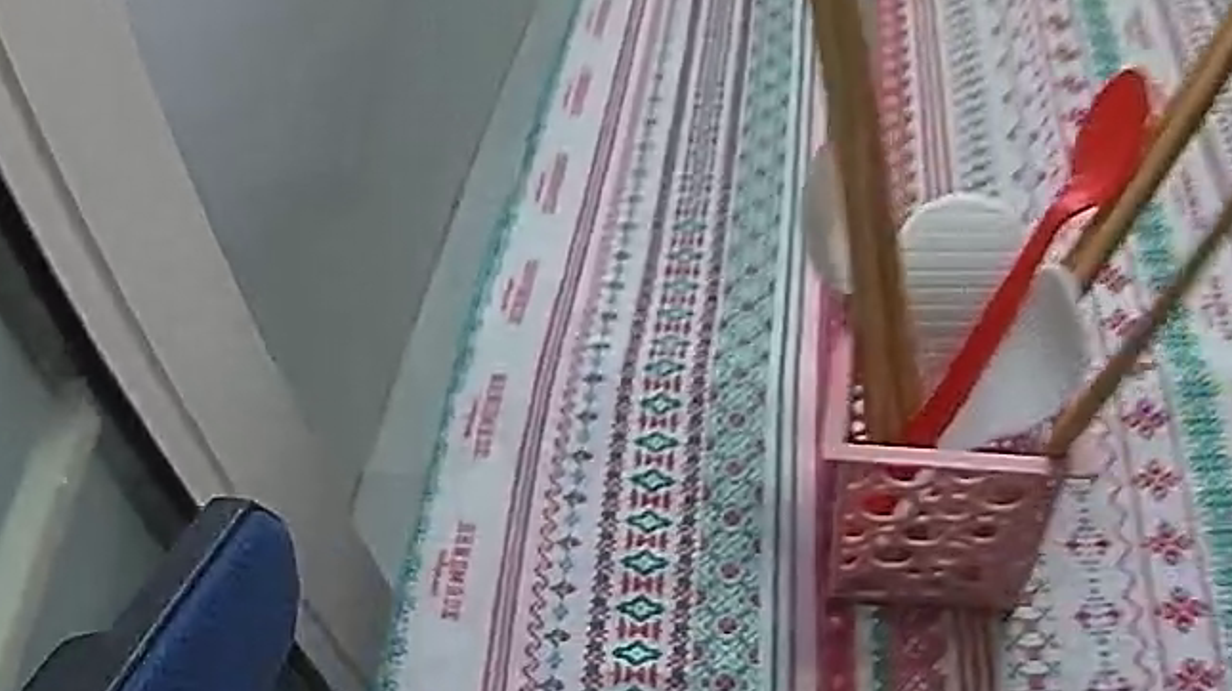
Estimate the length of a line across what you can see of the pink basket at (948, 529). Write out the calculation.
Physical size ≈ 7.0 cm
Edges: (822, 454), (1060, 471)
Size in the image = √((1060 - 822)² + (471 - 454)²) = 239 px
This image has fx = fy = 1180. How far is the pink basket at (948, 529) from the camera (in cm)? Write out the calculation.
Depth = focal length × physical size / size in the image = 1180 × 7.0 / 239 = 34.6 cm
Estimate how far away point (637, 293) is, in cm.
51.6
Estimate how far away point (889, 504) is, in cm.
35.8
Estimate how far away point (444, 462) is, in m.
0.441
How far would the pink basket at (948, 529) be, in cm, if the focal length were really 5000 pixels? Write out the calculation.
Depth = focal length × physical size / size in the image = 5000 × 7.0 / 239 = 146.4 cm
